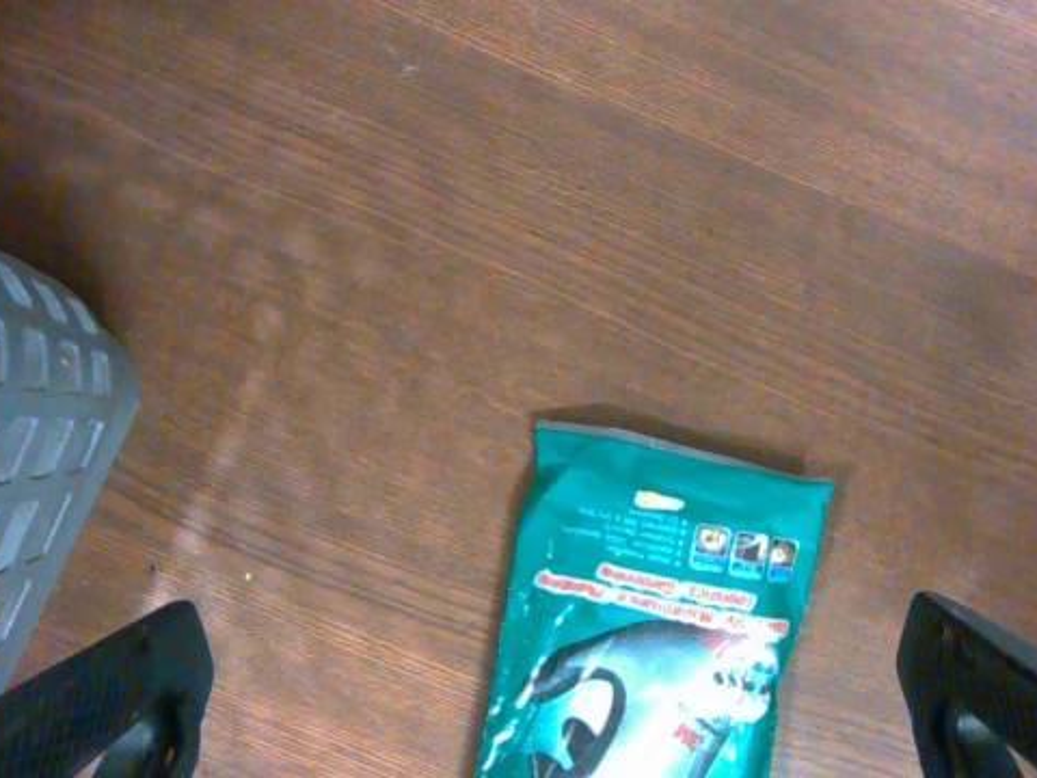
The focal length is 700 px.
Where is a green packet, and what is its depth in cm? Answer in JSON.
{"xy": [670, 532], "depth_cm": 31.3}
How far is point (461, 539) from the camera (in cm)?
33.1
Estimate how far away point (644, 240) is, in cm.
34.9
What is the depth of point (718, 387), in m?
0.344
